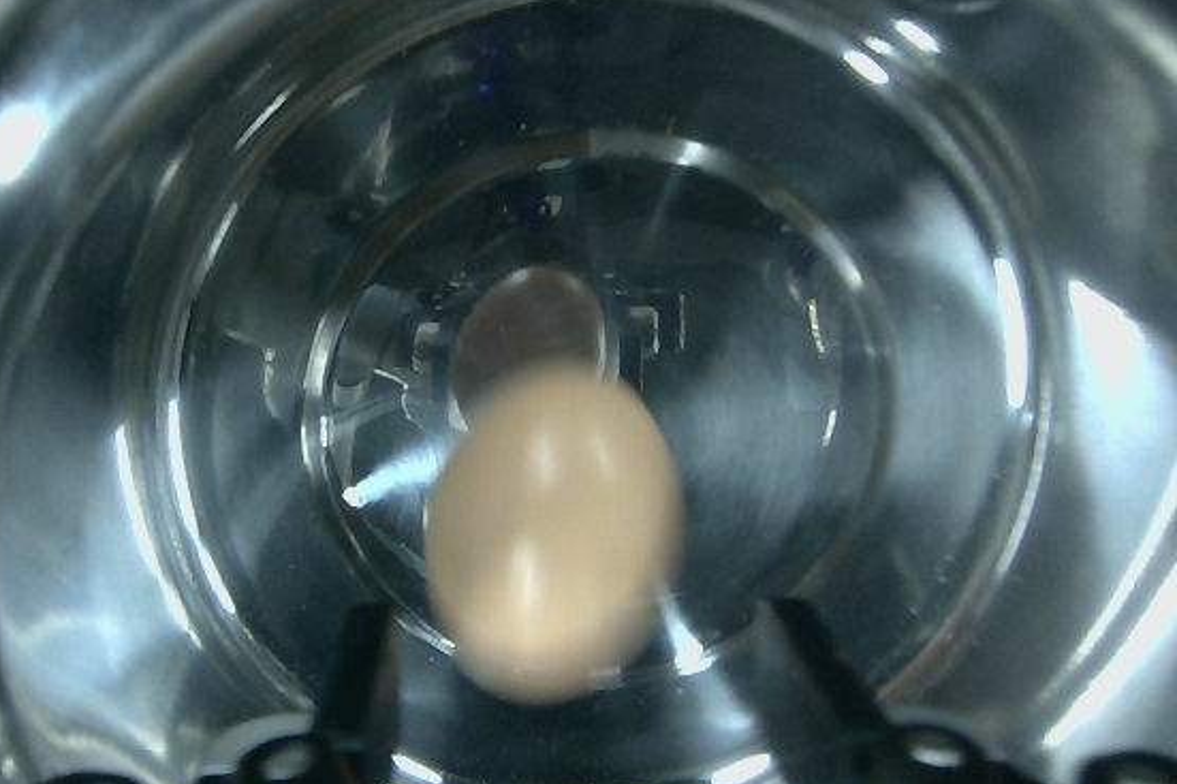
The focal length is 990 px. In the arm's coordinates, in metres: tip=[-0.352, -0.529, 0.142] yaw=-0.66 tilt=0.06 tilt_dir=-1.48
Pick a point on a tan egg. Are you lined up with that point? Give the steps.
Tan egg: pixel (558, 505)
Where the gripper would land: (569, 624)
Error right in the picture ≈ -0.001 m
Error up in the picture ≈ 0.019 m
Picture right, in the arm's axes = (cos(yaw), sin(yaw)) = (cos(-0.66), sin(-0.66)) = (0.790, -0.613)
Picture up, in the arm's axes = (-sin(yaw), cos(yaw)) = (0.613, 0.790)
Move = error right × picture right + error up × picture up = -0.001 × (0.790, -0.613) + 0.019 × (0.613, 0.790) = (0.011, 0.016) m
Target = tip + move = (-0.352, -0.529) + (0.011, 0.016) = (-0.341, -0.513) m
Distance to move = √(0.011² + 0.016²) = 0.019 m
Lined up (within 0.02 m)? 0.019 < 0.02, so yes
